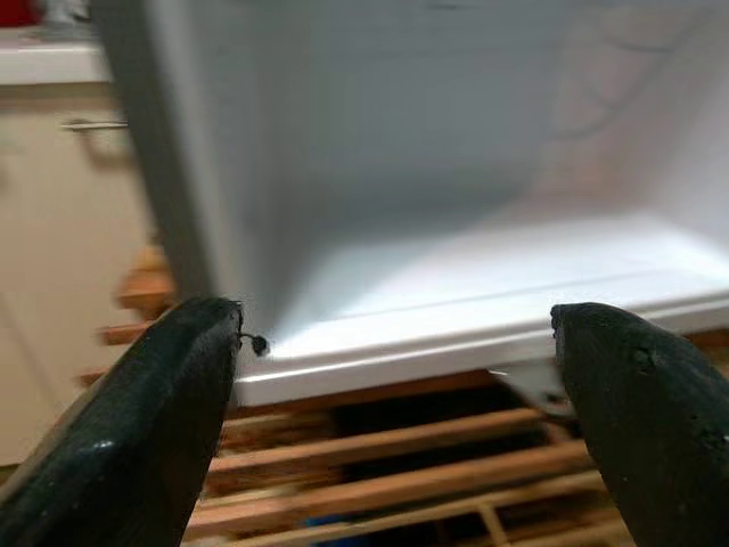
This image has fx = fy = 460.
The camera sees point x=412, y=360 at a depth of 28.4 centimeters.
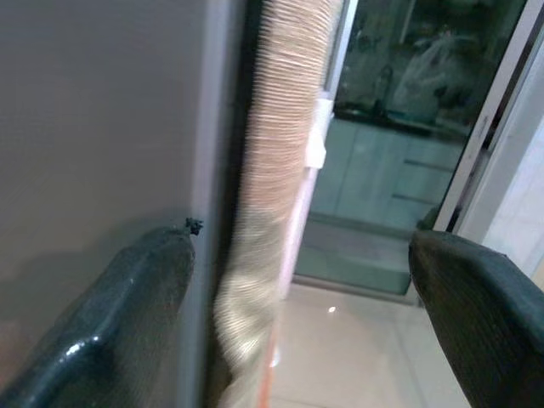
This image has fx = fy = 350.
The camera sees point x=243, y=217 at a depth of 16.0 centimeters.
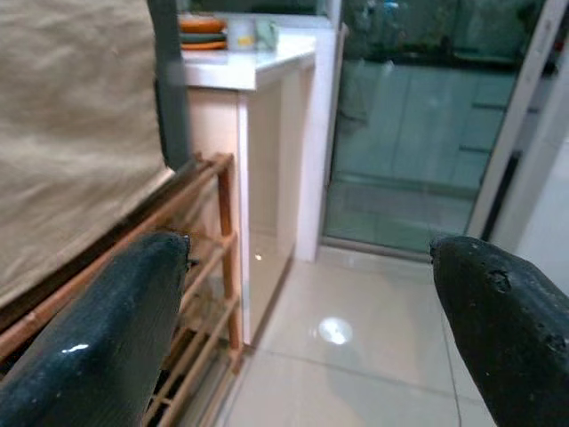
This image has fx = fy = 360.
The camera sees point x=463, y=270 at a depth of 8.4 centimeters.
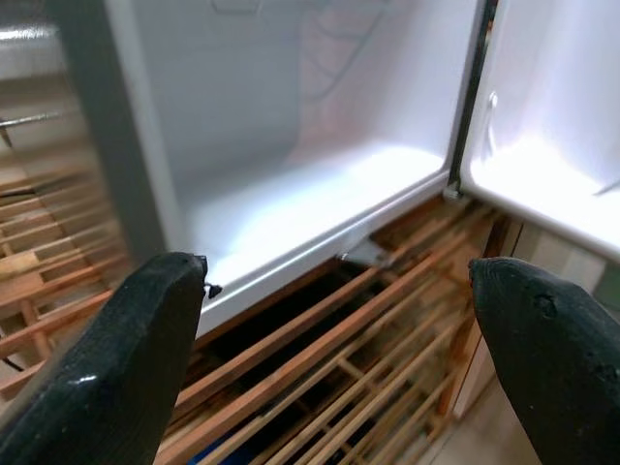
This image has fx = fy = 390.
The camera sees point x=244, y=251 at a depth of 34.4 centimeters.
